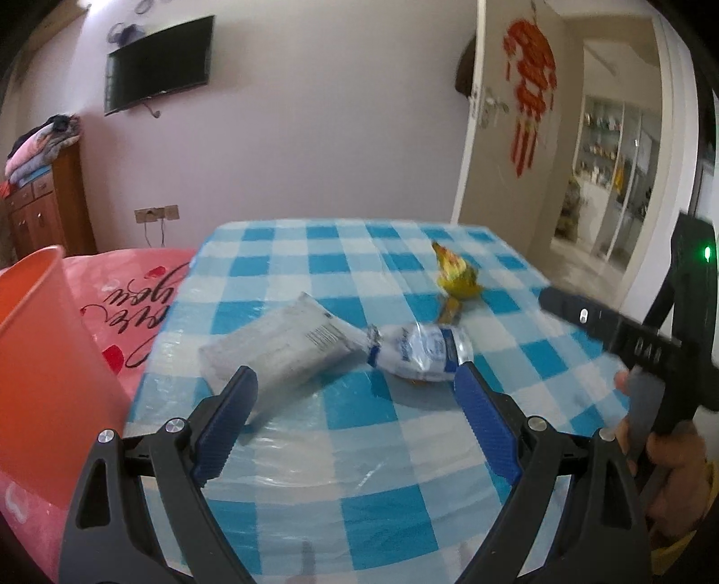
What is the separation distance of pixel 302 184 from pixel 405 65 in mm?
880

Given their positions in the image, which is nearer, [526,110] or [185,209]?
[526,110]

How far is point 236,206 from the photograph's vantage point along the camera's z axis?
1413mm

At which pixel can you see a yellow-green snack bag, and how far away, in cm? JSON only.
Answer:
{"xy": [459, 274], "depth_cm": 33.3}

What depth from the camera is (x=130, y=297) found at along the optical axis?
44.4 centimetres

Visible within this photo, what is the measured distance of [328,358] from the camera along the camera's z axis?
0.23 meters

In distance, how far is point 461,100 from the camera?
3.880 feet

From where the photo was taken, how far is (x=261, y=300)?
317mm

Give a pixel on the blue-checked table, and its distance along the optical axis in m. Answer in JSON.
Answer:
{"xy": [369, 472], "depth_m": 0.167}

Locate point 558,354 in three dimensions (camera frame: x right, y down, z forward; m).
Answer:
(0.256, 0.076, 0.273)

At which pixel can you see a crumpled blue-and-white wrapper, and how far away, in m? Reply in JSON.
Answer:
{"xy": [423, 353], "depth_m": 0.224}

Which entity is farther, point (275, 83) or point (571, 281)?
point (571, 281)

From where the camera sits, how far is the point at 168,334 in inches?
9.79

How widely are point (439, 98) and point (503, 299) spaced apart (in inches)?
53.78

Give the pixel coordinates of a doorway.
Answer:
(607, 180)

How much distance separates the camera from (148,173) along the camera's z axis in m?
1.18

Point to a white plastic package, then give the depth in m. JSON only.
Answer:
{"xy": [283, 351], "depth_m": 0.226}

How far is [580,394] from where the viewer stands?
218mm

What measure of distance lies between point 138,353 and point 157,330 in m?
0.06

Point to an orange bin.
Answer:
(41,369)

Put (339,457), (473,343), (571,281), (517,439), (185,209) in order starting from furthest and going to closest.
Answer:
(571,281) > (185,209) > (473,343) > (339,457) > (517,439)

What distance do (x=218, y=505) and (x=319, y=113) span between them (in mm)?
1499

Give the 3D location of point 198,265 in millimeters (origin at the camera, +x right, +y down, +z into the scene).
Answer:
(-236, -43, 365)
